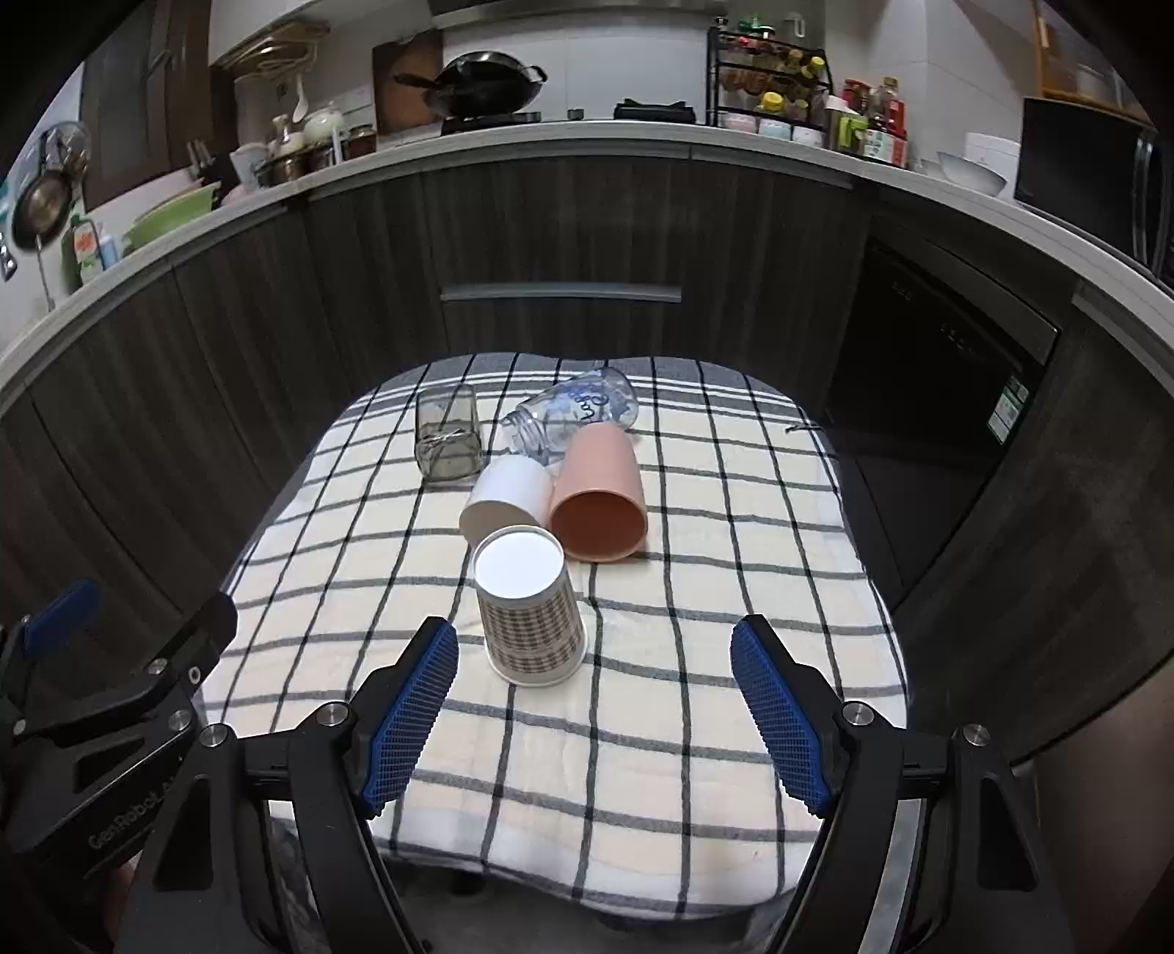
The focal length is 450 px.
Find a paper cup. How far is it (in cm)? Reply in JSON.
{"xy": [536, 641], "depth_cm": 25.0}
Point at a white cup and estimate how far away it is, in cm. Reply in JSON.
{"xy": [515, 488], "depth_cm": 32.6}
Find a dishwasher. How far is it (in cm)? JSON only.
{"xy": [943, 359], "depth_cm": 51.7}
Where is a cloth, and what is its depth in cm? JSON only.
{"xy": [625, 789], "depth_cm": 23.2}
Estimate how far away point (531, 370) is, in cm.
56.9
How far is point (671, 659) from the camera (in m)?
0.296
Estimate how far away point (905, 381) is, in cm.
65.1
